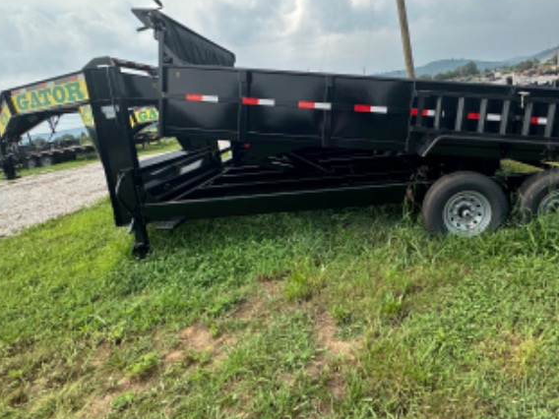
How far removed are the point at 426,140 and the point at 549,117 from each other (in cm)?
120

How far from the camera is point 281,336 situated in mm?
2714

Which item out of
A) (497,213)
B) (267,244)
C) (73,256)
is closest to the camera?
(497,213)

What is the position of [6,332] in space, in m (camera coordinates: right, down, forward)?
(-2.09, 0.93, 3.44)

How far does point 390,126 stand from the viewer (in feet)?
12.0

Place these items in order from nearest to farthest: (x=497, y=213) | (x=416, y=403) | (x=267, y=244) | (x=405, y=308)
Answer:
(x=416, y=403) → (x=405, y=308) → (x=497, y=213) → (x=267, y=244)

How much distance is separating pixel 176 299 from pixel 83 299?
924 millimetres

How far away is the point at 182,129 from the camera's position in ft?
12.9

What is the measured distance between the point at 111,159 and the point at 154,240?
43.0 inches

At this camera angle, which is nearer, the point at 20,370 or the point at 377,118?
the point at 20,370

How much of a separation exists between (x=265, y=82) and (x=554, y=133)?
292cm

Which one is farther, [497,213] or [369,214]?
[369,214]

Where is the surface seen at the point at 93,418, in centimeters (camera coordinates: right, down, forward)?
(-99, 113, 240)

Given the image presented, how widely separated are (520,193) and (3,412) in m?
4.31

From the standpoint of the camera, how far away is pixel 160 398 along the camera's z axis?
2400mm

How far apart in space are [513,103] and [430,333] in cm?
241

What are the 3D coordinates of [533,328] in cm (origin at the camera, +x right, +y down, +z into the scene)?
(164, 76, 231)

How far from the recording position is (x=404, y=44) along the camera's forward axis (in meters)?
9.80

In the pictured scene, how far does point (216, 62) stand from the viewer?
18.1 feet

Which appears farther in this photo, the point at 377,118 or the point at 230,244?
the point at 230,244

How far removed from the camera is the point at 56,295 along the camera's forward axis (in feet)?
13.0

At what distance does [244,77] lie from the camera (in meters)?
3.70

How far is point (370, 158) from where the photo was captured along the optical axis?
469 cm
